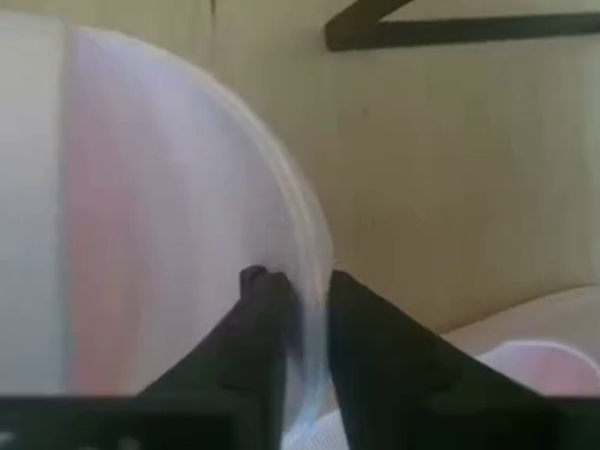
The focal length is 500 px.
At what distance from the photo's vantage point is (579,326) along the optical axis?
24.7 cm

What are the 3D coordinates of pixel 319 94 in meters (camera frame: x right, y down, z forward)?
(0.008, -0.056, 0.214)

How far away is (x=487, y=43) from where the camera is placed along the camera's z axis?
252 mm

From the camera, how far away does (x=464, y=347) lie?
0.754 ft

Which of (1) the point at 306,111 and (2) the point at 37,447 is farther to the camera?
(1) the point at 306,111

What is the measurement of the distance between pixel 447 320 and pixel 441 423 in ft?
0.660

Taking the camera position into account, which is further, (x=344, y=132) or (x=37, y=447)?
(x=344, y=132)

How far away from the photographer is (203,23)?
19.1 centimetres

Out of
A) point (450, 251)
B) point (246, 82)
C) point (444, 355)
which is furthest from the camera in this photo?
point (450, 251)

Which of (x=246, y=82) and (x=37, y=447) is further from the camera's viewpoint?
(x=246, y=82)

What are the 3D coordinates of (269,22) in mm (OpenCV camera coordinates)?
(-13, -84, 203)

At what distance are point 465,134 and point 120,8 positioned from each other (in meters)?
0.167

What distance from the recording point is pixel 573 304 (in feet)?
0.873

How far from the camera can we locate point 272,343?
0.072 meters

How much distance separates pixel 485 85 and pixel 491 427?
236 mm

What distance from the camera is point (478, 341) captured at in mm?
233

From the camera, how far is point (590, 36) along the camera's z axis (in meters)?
0.280

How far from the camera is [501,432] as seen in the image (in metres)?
0.045

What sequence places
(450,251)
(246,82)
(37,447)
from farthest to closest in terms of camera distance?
(450,251) > (246,82) > (37,447)

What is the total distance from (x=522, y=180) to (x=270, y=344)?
0.753ft

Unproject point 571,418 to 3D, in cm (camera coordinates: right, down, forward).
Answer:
(1.9, 1.4, 3.7)

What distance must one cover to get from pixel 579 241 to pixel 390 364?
0.255 metres

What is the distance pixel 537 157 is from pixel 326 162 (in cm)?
12.4
